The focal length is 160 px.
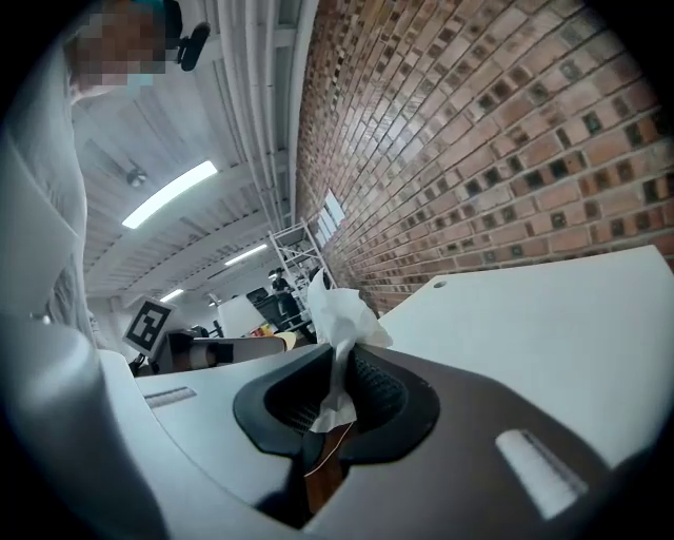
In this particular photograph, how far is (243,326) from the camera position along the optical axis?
2.099 ft

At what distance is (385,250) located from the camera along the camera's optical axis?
39.70 inches

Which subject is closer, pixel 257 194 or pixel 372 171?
pixel 372 171

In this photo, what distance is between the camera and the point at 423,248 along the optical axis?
71.3 centimetres

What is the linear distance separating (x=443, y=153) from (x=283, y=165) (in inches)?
93.26

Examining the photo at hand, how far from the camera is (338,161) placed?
995 mm

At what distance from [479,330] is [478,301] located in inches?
5.02

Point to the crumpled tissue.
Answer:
(339,312)

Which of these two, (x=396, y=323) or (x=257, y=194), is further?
(x=257, y=194)

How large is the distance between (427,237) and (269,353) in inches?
29.19

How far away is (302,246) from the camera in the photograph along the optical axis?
3256 millimetres

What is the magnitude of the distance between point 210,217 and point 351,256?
2956mm

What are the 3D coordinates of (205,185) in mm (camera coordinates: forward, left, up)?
(1712, 1918, 1141)

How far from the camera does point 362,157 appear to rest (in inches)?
30.54

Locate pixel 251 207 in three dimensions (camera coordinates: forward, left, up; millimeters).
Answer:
(3060, 1931, 1252)

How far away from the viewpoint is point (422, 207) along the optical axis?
614 millimetres

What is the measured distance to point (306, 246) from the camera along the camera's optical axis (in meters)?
3.22

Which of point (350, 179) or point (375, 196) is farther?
point (350, 179)
